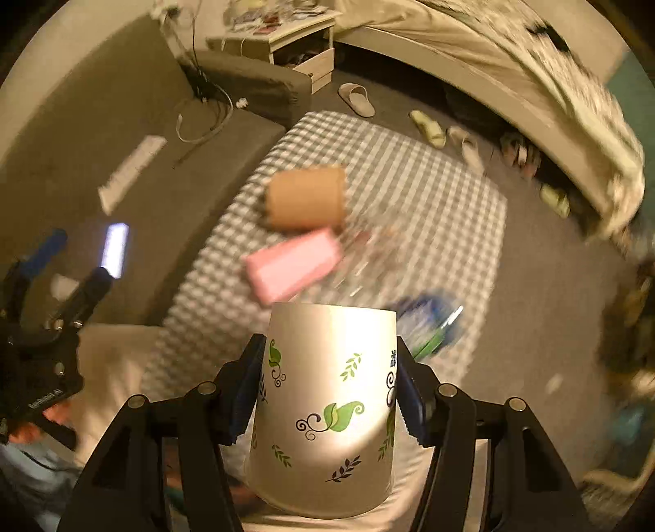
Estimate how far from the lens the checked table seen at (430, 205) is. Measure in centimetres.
about 35.0 cm
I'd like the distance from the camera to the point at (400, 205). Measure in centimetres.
about 34.9 cm
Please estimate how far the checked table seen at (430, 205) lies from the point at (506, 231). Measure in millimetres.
about 843 mm
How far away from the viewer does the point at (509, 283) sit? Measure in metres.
about 0.844 m
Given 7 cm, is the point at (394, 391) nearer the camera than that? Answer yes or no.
no
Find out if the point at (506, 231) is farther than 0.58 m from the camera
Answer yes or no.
yes
